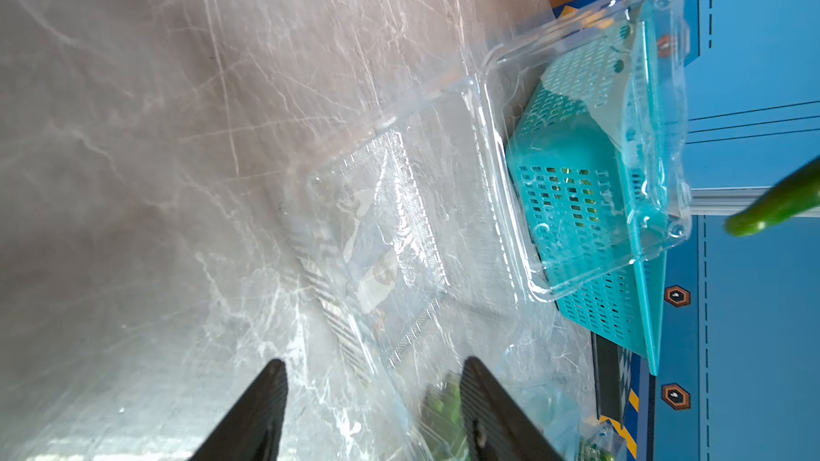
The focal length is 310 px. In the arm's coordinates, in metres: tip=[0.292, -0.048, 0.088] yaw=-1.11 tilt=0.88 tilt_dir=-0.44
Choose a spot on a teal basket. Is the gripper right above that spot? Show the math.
Teal basket: at (581, 180)
Going straight down, the gripper lands at: (271, 316)
Gap right in the image ≈ 0.252 m
Gap up in the image ≈ 0.073 m
Image right, in the arm's axes = (cos(yaw), sin(yaw)) = (cos(-1.11), sin(-1.11)) = (0.445, -0.896)
Image up, in the arm's axes = (-sin(yaw), cos(yaw)) = (0.896, 0.445)
Move = gap right · image right + gap up · image up = 0.252 · (0.445, -0.896) + 0.073 · (0.896, 0.445) = (0.178, -0.193) m
New position = tip + move = (0.292, -0.048) + (0.178, -0.193) = (0.470, -0.241) m
Distance to move = √(0.178² + (-0.193)²) = 0.263 m
Lined up (within 0.02 m)? 0.263 ≥ 0.02, so no
